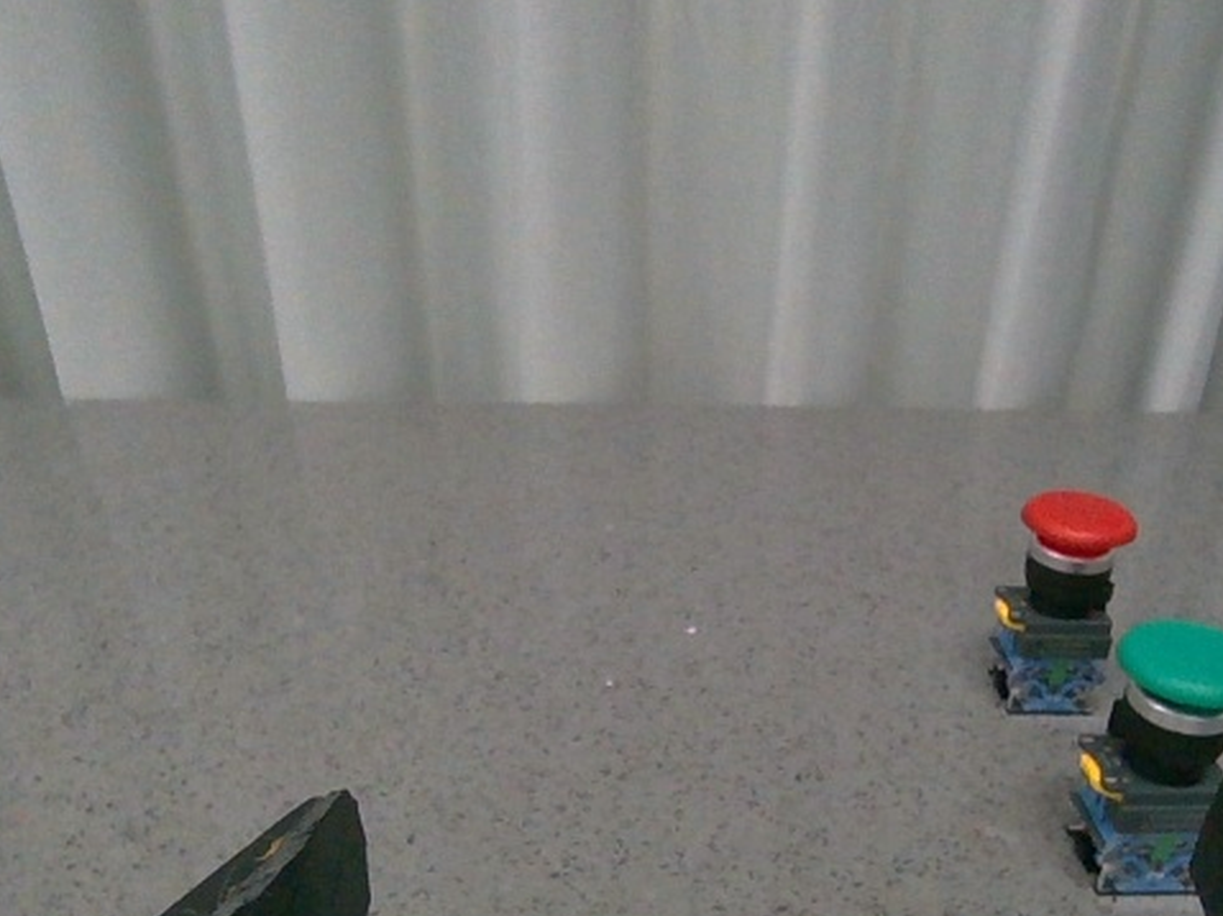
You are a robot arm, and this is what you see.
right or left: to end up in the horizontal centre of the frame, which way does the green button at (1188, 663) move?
Left.

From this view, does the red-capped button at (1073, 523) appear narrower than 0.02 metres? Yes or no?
No.

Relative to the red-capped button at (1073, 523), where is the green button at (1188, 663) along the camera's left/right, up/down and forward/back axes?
0.002 metres right, then 0.043 metres down, then 0.074 metres back.

